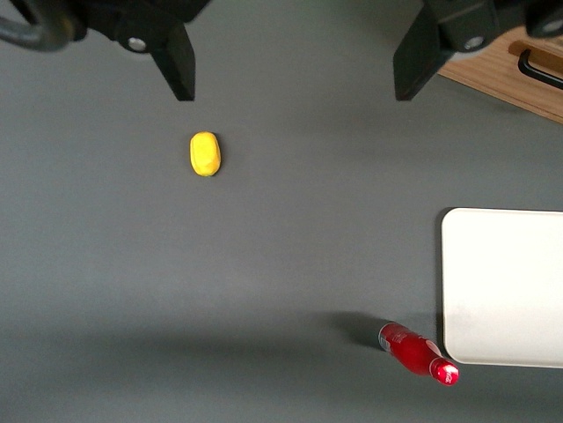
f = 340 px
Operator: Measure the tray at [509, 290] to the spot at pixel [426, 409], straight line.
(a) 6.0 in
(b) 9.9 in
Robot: b
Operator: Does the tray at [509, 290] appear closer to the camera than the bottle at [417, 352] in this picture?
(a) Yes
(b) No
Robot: b
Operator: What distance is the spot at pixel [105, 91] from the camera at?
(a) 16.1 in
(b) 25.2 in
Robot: b
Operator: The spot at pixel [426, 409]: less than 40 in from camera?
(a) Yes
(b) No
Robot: a
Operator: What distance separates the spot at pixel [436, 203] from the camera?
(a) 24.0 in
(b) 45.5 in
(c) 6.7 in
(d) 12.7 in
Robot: a
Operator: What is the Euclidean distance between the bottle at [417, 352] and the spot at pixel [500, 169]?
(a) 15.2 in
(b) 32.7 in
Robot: a
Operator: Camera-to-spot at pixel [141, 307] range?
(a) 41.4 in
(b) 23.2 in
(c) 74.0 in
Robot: b
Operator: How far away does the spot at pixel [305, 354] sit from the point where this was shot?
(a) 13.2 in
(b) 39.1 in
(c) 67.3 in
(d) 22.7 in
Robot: d
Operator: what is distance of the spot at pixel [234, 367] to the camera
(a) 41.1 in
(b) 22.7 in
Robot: b
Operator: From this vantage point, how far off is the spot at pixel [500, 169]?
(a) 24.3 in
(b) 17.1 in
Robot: a
